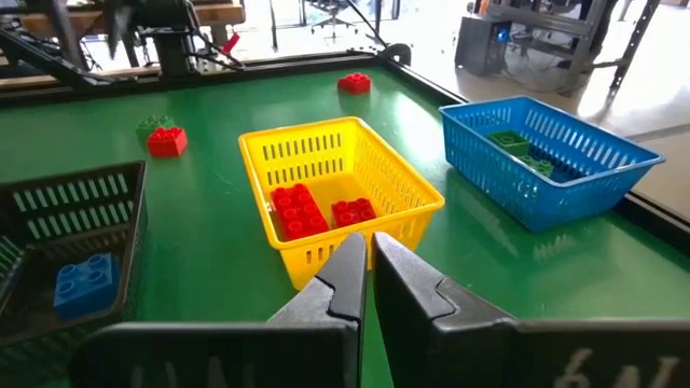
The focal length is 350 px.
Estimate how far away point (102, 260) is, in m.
0.227
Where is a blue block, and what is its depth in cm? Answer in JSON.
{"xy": [87, 285], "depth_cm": 21.5}
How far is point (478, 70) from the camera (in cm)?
327.0
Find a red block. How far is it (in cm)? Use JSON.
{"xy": [166, 143], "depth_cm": 38.5}
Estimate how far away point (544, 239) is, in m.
0.274
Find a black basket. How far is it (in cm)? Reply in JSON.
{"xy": [72, 215], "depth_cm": 27.2}
